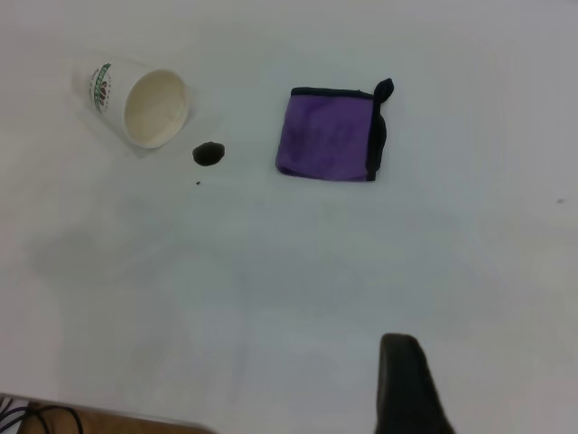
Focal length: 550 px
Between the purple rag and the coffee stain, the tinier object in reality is the coffee stain.
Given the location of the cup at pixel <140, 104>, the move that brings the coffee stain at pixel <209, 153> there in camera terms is 2.9 in to the left, 2.0 in up and 0.3 in back.
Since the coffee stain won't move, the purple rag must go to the left in the image to meet it.
